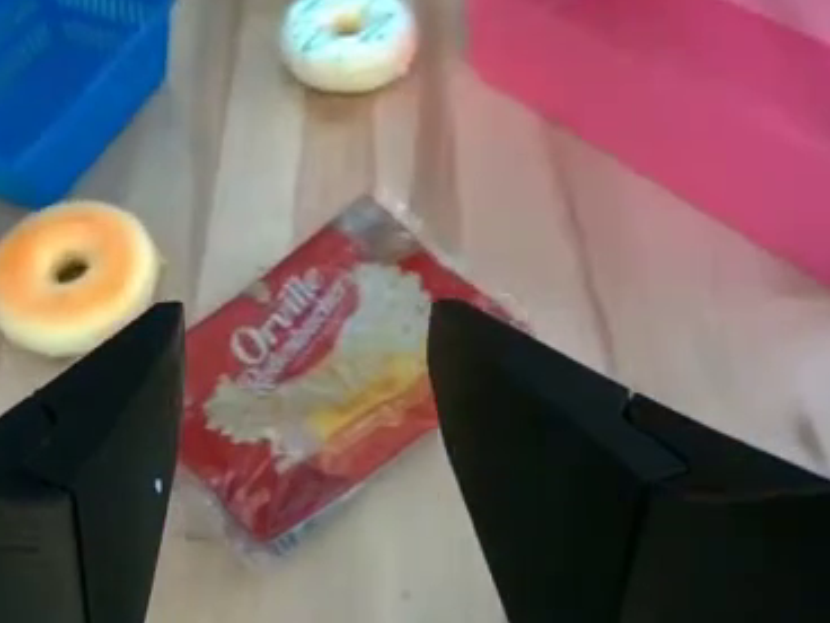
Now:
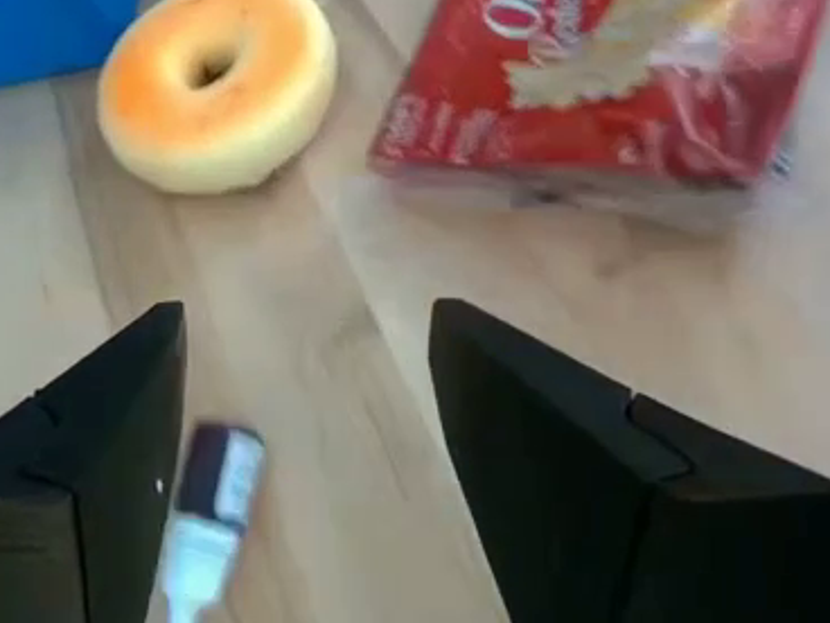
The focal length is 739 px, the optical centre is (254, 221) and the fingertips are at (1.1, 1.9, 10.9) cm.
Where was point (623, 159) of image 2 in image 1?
[212, 481]
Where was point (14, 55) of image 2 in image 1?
out of view
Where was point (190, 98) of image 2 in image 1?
[41, 285]
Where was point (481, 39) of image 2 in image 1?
[222, 348]
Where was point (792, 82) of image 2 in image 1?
[339, 492]
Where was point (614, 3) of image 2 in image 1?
[305, 373]
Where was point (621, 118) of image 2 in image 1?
[224, 456]
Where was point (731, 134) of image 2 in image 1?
[268, 504]
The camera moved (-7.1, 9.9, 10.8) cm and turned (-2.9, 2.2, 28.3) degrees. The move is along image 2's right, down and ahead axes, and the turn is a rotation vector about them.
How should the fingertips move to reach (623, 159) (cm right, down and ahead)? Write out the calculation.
In image 1: (212, 481)
Lens distortion: small
With the camera's turn undone = (212, 481) rotated by (2.9, -2.2, -28.3) degrees = (303, 437)
Shift in x = 303 − 623 = -320 px
Pixels from centre = 303 − 254 = 49 px
Depth = (focal length × move right − pixels from centre × move ahead) ÷ shift = (739 × (-7.1) − 49 × 10.8) ÷ (-320) = (-5246.9 − 529.2) ÷ (-320) = -5776.1 ÷ (-320) = 18.1 cm
Right of the camera = (x − centre x) × depth ÷ focal length = (623 − 254) × 18.1 ÷ 739 = 9.0 cm
Down from the camera = (y − centre y) × depth ÷ focal length = (159 − 221) × 18.1 ÷ 739 = -1.5 cm
Offset = (right, down, depth) − fingertips = (9.0, -1.5, 18.1) − (1.1, 1.9, 10.9) = (7.9, -3.4, 7.2) cm
Between the fingers? no
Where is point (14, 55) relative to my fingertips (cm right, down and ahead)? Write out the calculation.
In image 1: out of view, so can't triangulate
Depth ≈ 28.5 cm
Right of the camera = (x − centre x) × depth ÷ focal length = (14 − 254) × 28.5 ÷ 739 = -9.3 cm
Down from the camera = (y − centre y) × depth ÷ focal length = (55 − 221) × 28.5 ÷ 739 = -6.4 cm
Offset = (right, down, depth) − fingertips = (-9.3, -6.4, 28.5) − (1.1, 1.9, 10.9) = (-10.4, -8.3, 17.6) cm
Between the fingers? no
